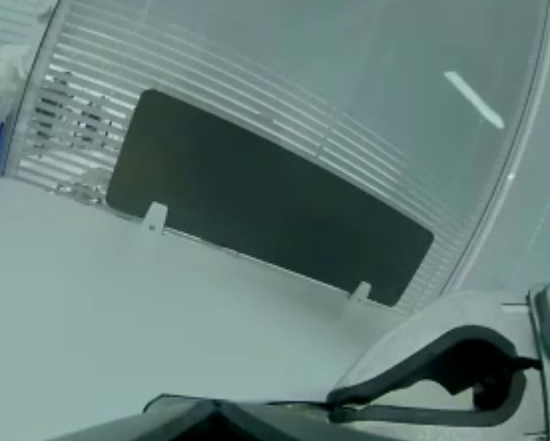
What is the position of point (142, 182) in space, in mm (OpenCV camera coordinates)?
(-247, -76, 536)

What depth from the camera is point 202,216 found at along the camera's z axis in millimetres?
589

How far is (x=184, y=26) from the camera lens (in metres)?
0.53

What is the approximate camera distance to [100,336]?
23.7 centimetres

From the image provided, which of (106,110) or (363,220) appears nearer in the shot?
(106,110)

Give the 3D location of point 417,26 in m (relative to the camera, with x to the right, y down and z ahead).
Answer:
(0.363, -0.481, 0.687)

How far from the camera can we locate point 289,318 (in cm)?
47.2

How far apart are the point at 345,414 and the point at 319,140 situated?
2.009ft

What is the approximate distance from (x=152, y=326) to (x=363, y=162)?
60.3 centimetres

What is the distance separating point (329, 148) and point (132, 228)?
1.490 ft

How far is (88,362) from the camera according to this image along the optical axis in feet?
0.66

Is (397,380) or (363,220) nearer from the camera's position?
(397,380)

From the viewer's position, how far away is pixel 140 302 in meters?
0.32

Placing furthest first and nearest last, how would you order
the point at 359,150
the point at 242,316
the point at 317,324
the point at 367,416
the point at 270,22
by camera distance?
the point at 359,150 → the point at 270,22 → the point at 317,324 → the point at 242,316 → the point at 367,416

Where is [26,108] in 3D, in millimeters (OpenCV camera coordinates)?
(-462, -233, 453)

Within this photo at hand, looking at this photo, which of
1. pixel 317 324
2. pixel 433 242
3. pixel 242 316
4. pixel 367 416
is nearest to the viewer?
pixel 367 416

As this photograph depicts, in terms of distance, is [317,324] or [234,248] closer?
[317,324]

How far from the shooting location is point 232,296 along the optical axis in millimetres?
452

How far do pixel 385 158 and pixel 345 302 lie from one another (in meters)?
0.36

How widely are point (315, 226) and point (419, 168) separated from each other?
34.4cm

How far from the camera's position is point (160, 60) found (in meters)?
0.53

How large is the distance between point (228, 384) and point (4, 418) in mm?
196

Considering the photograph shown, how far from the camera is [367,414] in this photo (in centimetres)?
12.3
